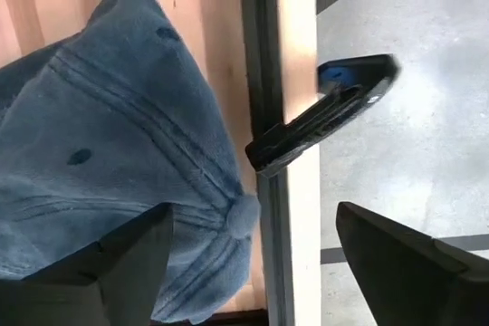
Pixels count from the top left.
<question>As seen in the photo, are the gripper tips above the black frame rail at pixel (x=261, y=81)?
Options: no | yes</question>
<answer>no</answer>
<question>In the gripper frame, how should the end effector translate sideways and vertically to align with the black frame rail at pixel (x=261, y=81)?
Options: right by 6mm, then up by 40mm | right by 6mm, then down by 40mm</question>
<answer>right by 6mm, then up by 40mm</answer>
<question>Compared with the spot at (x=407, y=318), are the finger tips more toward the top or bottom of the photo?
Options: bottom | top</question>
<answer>top</answer>
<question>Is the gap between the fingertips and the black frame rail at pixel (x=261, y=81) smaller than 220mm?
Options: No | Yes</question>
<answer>Yes</answer>
